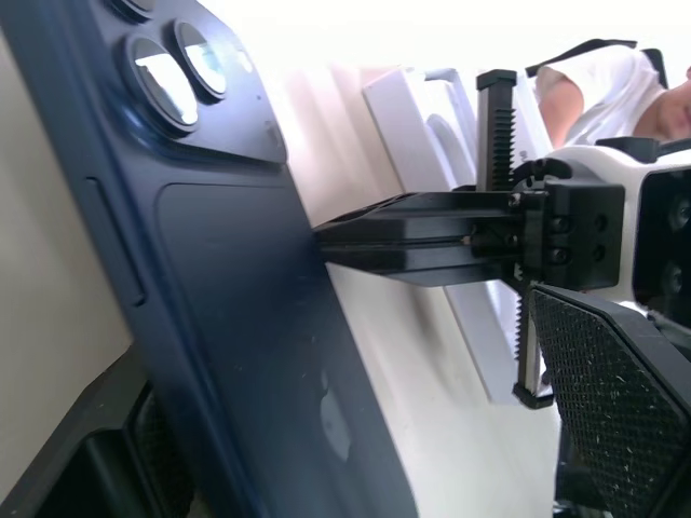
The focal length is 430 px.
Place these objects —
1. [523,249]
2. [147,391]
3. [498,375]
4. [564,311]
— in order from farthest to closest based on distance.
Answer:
[498,375] > [523,249] > [564,311] > [147,391]

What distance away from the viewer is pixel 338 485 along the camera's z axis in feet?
0.29

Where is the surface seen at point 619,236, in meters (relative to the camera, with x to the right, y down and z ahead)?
(0.088, -0.008, 0.137)

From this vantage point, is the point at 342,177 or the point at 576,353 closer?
the point at 576,353

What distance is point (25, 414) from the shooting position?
0.231 ft

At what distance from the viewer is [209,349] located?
0.206 ft

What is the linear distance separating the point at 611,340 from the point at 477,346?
0.531ft

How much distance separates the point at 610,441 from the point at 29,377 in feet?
0.32

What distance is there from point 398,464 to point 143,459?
0.09 m

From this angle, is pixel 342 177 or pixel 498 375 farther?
pixel 498 375

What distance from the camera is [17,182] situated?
0.08 metres

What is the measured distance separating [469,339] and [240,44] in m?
0.18

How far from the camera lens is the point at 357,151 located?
7.27 inches

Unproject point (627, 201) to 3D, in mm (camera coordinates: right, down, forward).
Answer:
(89, -19, 134)

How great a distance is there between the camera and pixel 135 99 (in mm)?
63

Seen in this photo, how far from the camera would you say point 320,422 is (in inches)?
3.50

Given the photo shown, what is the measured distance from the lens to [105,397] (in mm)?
61

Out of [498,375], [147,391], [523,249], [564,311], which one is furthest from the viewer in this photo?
[498,375]

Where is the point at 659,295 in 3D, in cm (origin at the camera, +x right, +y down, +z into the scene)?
(9.0, 1.0, 12.1)

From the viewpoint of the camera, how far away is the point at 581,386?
0.257 ft

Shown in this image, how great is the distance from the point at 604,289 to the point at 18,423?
0.521ft
